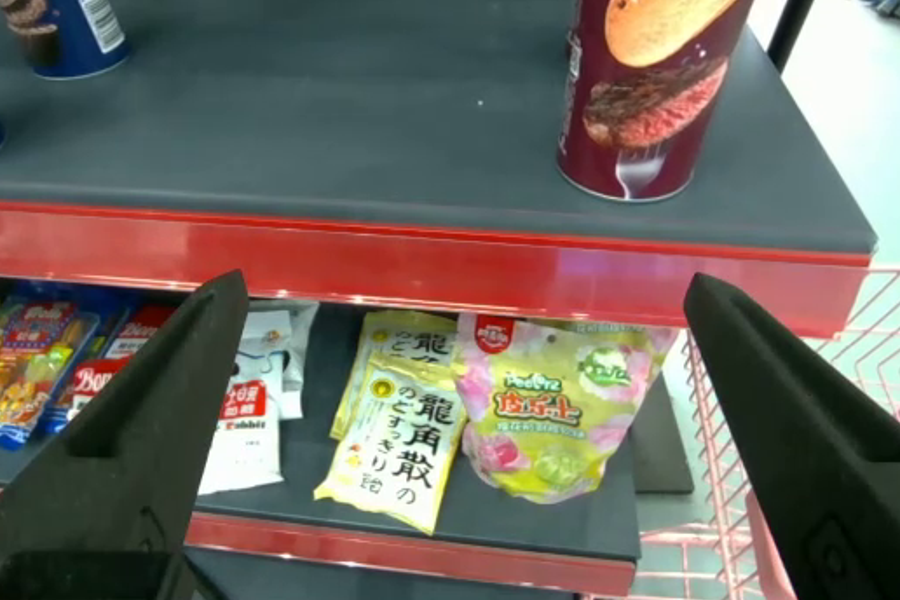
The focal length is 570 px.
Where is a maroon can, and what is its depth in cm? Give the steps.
Location: (653, 42)
Edge pixels: (568, 87), (713, 101)
Size in the image = √((713 − 568)² + (101 − 87)²) = 146 px
Actual size ≈ 5.9 cm
Distance from the camera = focal length × actual size ÷ size in the image = 570 × 5.9 ÷ 146 = 23.0 cm
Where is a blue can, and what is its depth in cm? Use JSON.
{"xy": [67, 30], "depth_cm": 35.2}
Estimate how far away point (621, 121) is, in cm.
23.8
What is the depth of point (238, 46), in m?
0.41
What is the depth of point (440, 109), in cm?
33.2
